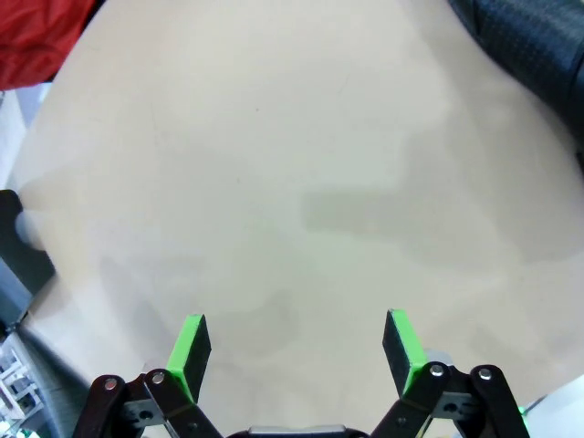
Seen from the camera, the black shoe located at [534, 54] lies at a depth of 13.9 cm.
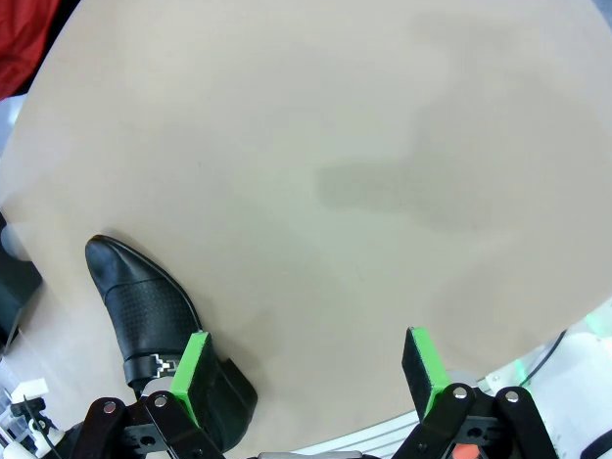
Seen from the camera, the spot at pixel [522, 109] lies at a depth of 23.2 cm.
